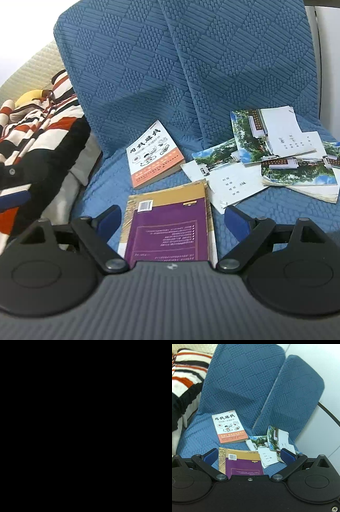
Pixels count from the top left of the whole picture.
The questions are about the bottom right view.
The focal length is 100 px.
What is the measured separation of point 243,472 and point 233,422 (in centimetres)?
29.5

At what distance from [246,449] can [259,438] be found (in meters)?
0.129

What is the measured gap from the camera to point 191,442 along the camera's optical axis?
0.362m

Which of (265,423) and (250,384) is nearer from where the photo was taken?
(250,384)

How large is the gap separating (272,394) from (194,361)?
98.2 centimetres

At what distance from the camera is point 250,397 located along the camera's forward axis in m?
0.487

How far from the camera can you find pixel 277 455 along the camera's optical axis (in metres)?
0.560

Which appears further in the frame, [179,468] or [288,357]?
[288,357]

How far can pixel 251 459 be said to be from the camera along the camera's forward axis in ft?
1.470

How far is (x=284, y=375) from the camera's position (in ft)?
1.389

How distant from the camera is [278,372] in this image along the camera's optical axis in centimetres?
42.1

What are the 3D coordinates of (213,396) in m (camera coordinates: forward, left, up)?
(0.475, 0.227, 0.171)

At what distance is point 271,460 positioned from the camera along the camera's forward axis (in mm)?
510

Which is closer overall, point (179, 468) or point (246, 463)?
point (179, 468)

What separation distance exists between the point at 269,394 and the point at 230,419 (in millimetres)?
254

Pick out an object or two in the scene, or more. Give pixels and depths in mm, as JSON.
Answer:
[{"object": "quilted blue back cushions", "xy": [239, 380], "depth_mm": 435}]

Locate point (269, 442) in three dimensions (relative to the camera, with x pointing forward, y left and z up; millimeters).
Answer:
(580, -82, -88)

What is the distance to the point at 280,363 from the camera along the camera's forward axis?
39.6 cm
